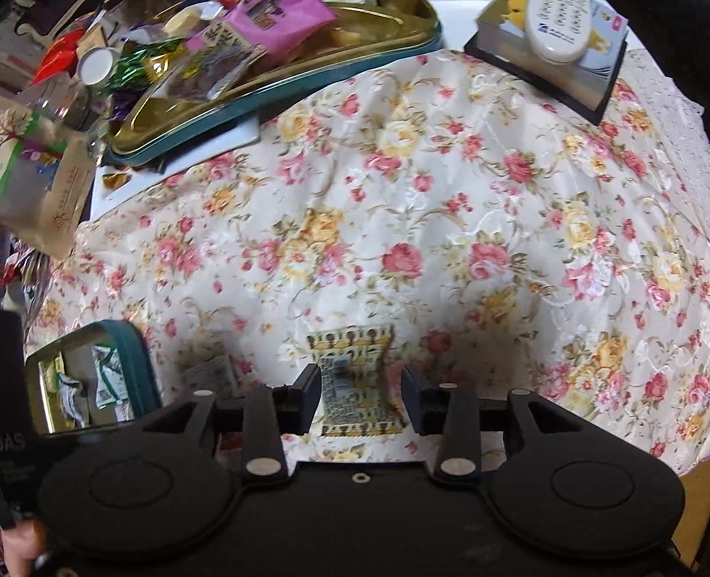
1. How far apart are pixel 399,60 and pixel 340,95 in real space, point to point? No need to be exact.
Around 5 cm.
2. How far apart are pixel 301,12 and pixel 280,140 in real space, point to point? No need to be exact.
Around 11 cm.
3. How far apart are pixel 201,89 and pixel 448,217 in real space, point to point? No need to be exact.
Around 19 cm.
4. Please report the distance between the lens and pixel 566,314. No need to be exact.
It's about 19 cm away.
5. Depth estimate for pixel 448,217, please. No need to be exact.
The camera is 21 cm from pixel 448,217.
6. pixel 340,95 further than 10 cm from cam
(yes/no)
Yes.
